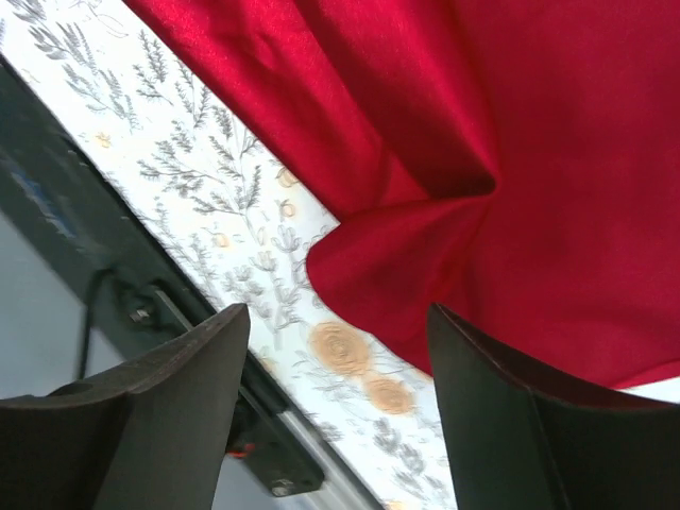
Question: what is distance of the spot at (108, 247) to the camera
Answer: That's 0.300 m.

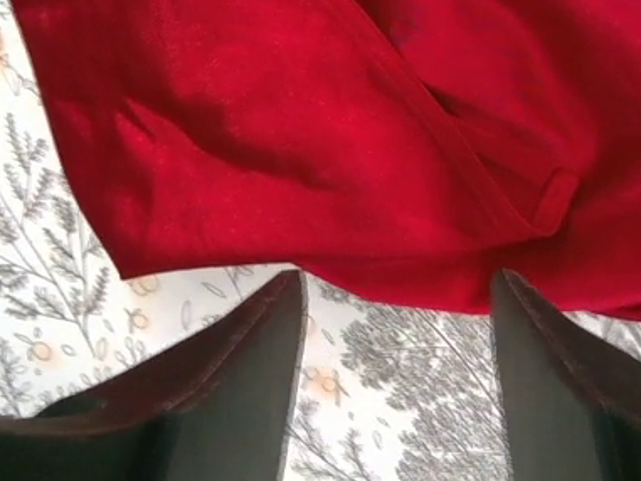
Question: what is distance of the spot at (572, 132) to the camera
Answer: That's 0.218 m.

